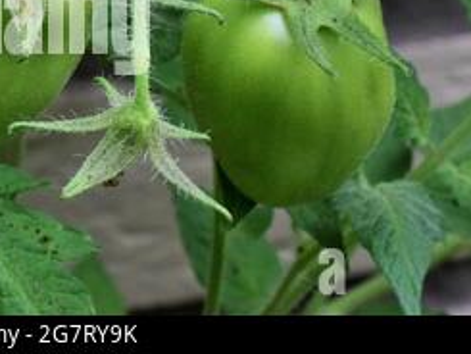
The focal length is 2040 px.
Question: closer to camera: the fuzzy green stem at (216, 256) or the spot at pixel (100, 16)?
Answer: The spot at pixel (100, 16), I think.

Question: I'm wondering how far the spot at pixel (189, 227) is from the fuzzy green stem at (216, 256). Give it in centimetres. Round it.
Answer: Best guess: 8 centimetres.

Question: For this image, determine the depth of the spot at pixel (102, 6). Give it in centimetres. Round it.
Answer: It's 37 centimetres away.

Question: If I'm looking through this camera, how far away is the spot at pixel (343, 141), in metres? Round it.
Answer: Its depth is about 0.39 metres.

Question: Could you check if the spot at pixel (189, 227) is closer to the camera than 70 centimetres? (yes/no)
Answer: yes

